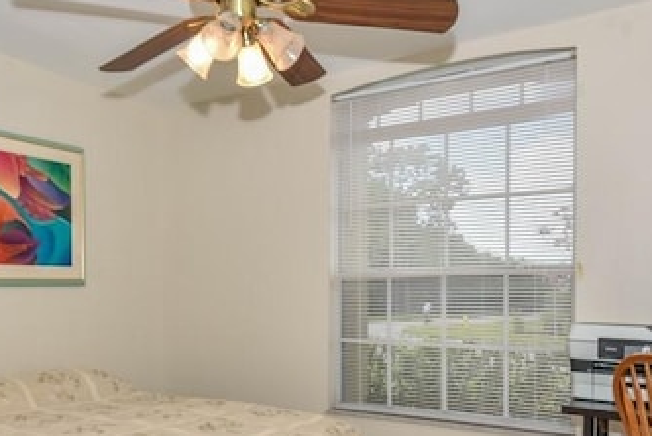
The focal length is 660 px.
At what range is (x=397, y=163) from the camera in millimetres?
3772

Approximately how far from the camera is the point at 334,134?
155 inches

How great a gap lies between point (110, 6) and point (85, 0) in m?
0.11

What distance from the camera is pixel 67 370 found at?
337cm

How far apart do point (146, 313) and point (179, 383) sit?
54cm

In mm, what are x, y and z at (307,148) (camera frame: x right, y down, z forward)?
(-121, -403, 3967)

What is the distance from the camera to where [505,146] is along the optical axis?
3490mm

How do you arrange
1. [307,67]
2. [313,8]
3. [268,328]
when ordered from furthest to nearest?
1. [268,328]
2. [307,67]
3. [313,8]

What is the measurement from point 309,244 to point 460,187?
36.2 inches

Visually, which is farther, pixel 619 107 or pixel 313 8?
pixel 619 107

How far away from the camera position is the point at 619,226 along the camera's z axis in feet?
10.3

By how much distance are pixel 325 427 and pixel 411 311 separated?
117 cm

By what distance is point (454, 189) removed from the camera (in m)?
3.60

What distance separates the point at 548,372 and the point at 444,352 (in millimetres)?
524

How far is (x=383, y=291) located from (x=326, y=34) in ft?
4.63

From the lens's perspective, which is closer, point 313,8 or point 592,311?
point 313,8

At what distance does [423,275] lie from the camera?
3655 millimetres

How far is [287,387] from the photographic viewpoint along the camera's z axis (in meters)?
3.93

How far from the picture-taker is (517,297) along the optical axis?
3.42 meters

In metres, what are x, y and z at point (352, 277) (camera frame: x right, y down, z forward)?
(0.15, 0.35, 3.86)

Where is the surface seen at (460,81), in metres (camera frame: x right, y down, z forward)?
(0.69, -0.70, 3.65)

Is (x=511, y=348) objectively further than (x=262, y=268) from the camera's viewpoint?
No

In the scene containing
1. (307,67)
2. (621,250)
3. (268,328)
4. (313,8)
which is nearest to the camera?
(313,8)
